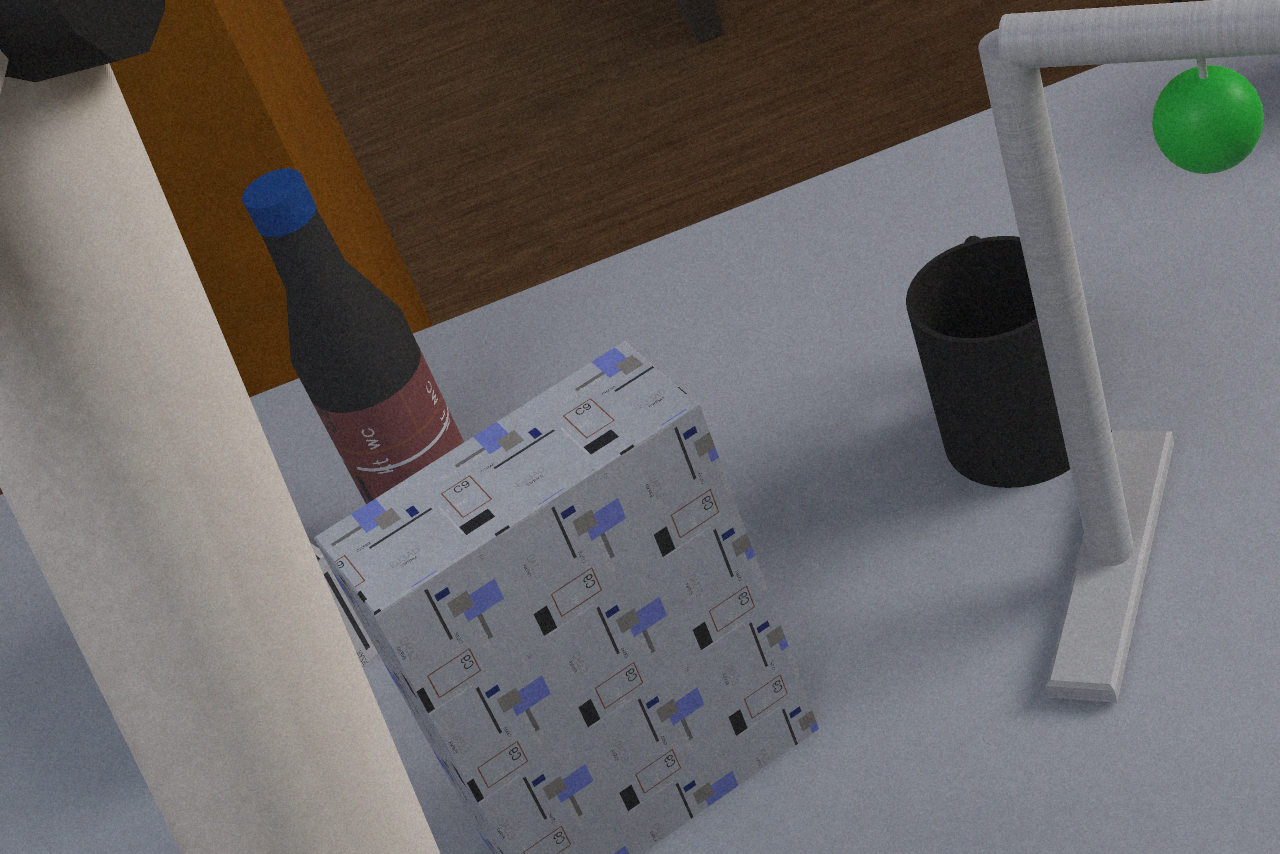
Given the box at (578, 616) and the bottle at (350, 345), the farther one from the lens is the bottle.
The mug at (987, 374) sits 0.968 m from the camera.
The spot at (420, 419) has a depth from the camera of 1.039 m.
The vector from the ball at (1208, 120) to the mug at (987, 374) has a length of 0.236 m.
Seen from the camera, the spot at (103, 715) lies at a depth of 1.086 m.
